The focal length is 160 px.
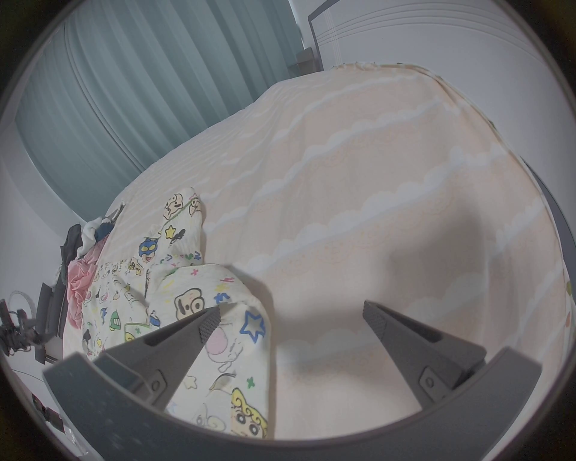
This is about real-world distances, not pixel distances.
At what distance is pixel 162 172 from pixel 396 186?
33.63 inches

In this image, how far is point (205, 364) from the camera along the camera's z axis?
9.6 cm

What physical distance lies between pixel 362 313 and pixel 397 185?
0.093m

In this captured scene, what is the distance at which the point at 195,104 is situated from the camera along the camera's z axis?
0.884 metres

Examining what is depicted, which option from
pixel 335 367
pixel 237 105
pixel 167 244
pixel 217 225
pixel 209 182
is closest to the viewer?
pixel 335 367

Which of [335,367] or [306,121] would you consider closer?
[335,367]

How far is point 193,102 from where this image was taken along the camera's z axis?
86.5 centimetres

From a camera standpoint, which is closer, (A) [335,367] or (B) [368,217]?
(A) [335,367]

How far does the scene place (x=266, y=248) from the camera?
13.5cm

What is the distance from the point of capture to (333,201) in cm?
11.6

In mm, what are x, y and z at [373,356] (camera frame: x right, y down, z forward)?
(49, 71, 67)

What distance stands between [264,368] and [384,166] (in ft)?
0.570

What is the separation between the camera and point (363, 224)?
0.330 ft

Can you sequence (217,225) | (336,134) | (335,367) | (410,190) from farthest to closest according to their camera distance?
1. (217,225)
2. (336,134)
3. (410,190)
4. (335,367)

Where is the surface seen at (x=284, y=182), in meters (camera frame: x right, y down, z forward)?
(-0.003, -0.049, 0.153)

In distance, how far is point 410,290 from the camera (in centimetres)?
7.3

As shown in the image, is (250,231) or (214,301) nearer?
(214,301)

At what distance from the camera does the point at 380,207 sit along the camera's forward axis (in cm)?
9.9

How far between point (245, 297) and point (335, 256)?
71 millimetres

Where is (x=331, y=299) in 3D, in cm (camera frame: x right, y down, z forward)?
(2.8, 4.3, 9.1)

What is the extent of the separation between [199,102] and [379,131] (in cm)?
140.9

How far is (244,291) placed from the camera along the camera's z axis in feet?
0.368

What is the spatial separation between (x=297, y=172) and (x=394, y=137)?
0.322ft
